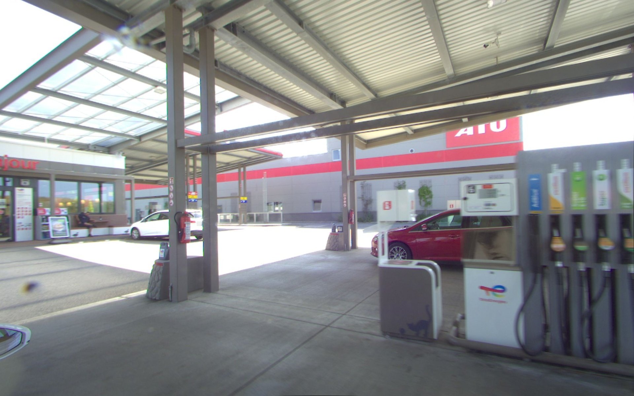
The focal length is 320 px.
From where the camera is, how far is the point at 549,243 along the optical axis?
306cm

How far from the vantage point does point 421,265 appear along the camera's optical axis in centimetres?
856

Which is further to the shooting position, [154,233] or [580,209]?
[154,233]

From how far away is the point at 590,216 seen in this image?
290 centimetres

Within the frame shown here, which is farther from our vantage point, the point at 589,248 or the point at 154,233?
the point at 154,233

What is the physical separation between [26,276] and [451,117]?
9.56 metres

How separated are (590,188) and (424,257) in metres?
5.14

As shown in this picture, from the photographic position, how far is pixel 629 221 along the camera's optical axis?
2813 millimetres

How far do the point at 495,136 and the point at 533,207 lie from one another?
2725 cm

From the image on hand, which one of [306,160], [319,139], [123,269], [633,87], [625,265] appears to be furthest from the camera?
[306,160]

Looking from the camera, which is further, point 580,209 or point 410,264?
point 410,264

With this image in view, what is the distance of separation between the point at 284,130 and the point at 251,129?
1.69 ft

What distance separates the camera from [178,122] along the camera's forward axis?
17.3 ft

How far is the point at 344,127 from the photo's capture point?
180 inches

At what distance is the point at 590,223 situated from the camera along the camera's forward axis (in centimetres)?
290

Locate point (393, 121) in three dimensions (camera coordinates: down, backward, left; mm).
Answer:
(-1045, -4263, -997)

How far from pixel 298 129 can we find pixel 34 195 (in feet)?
56.1

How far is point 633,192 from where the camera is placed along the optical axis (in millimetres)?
2788

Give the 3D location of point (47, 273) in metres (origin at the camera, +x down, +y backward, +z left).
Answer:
(1.63, -8.00, 6.67)

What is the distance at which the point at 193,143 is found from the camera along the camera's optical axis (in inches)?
201

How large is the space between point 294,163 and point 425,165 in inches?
557

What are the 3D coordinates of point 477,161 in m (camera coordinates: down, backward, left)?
(-3.49, -27.38, -13.49)

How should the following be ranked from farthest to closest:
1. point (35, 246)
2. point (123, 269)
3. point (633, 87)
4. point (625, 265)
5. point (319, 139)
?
point (35, 246), point (123, 269), point (319, 139), point (633, 87), point (625, 265)
